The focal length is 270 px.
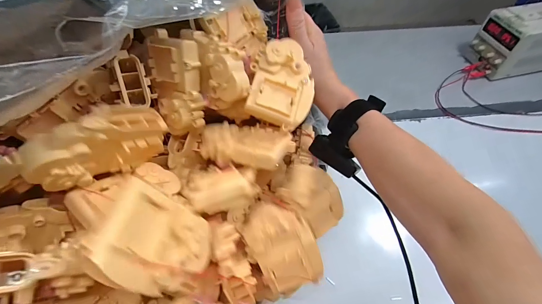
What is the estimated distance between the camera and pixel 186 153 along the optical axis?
1.026 feet

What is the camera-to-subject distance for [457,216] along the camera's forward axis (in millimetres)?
232

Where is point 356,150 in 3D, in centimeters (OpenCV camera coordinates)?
(10.0, -0.2, 31.7)

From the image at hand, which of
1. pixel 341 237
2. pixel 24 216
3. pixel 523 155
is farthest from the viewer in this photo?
pixel 523 155

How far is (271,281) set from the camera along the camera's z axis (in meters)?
0.30

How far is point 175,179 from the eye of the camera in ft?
0.96

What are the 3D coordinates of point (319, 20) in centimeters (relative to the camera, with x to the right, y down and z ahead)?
(38.3, -103.5, 212.6)

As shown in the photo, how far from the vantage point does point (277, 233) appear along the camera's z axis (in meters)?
0.29

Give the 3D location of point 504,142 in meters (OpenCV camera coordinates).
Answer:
(0.640, -0.027, 0.746)

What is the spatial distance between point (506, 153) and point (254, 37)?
82.5cm

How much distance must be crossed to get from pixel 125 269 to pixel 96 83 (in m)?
0.19

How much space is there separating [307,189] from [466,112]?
2.104 feet

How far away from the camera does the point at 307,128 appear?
0.42 metres

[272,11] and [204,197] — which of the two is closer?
[204,197]

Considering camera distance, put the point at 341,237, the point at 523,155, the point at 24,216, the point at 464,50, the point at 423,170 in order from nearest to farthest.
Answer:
the point at 24,216 < the point at 423,170 < the point at 341,237 < the point at 523,155 < the point at 464,50

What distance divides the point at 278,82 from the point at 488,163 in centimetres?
81.2

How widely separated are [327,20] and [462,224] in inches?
83.96

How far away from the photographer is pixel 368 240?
520 millimetres

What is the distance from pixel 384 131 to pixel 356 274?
358 millimetres

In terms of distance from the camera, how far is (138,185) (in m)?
0.20

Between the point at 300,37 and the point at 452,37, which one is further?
the point at 452,37

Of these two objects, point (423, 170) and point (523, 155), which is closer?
point (423, 170)

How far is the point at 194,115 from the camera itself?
0.28 meters
